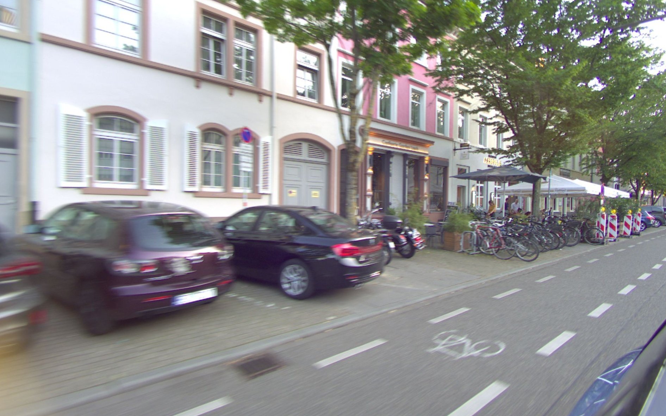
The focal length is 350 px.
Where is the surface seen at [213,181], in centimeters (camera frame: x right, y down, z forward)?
(-385, -83, 1120)

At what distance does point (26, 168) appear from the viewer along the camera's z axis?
7.55 metres

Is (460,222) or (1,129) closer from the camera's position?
(1,129)

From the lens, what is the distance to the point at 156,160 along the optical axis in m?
9.26

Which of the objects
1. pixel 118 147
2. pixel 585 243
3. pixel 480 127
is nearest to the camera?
pixel 118 147

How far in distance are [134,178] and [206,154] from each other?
2.40m

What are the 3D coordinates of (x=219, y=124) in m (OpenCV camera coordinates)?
(-3.41, -2.40, 10.41)

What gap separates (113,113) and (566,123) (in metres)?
16.1

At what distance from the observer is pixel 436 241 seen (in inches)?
522

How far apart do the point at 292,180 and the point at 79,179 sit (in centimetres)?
629

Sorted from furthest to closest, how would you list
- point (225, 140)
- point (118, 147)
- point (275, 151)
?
point (275, 151) > point (225, 140) > point (118, 147)

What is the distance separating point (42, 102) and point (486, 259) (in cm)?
1147

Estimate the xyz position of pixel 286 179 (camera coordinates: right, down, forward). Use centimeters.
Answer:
(-162, -97, 1229)

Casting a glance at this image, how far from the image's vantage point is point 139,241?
3.94m

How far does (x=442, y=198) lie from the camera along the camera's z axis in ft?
62.4

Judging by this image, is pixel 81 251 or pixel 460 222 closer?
pixel 81 251

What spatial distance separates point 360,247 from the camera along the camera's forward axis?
559 cm

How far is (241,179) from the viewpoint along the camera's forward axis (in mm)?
11128

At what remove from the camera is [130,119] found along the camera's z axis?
8.99 metres

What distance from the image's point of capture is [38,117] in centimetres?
764

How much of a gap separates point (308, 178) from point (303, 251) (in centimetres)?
761

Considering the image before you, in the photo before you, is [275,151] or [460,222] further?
[275,151]

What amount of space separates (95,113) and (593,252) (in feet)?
49.7
